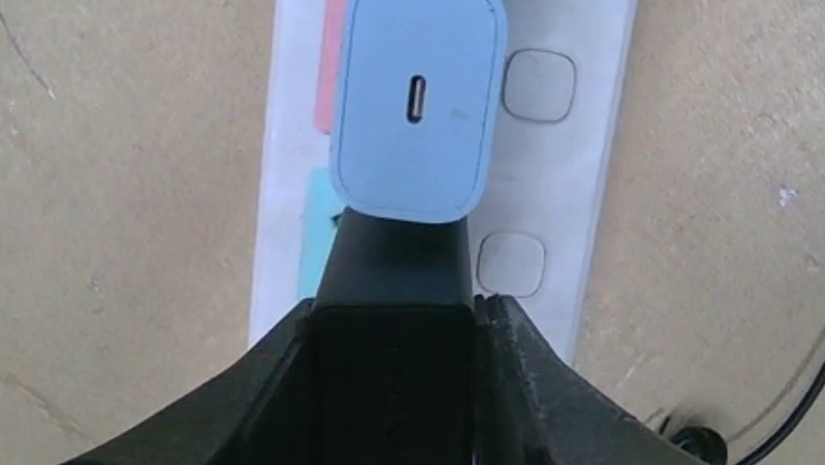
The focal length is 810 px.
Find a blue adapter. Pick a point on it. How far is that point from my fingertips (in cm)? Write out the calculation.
Where the fingertips would meet: at (411, 306), depth: about 14.8 cm
Blue adapter: at (422, 21), depth: about 13.6 cm
Ahead = object depth - fingertip depth = 13.6 - 14.8 = -1.2 cm
Right of the fingertips: about 0.2 cm
Down from the fingertips: about -5.0 cm
Distance = sqrt(ahead^2 + right^2 + down^2) = sqrt((-1.2)^2 + 0.2^2 + (-5.0)^2) = 5.1 cm
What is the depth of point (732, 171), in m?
0.210
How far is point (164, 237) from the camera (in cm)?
22.1
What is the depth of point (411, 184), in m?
0.142
